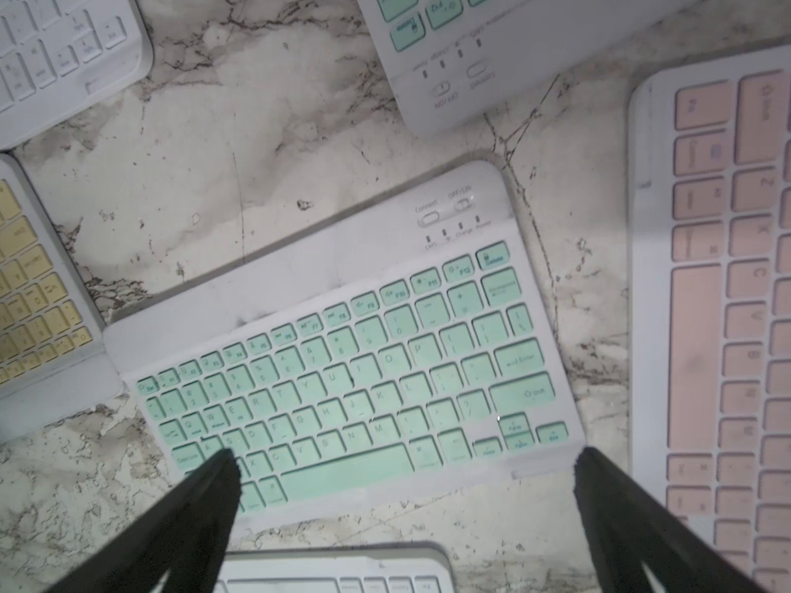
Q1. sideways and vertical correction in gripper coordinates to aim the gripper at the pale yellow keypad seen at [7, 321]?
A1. left: 27.0 cm, down: 3.6 cm

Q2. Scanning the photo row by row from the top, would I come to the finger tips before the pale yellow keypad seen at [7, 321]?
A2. no

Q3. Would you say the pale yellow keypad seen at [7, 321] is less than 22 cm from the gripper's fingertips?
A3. no

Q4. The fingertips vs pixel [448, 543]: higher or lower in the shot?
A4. higher

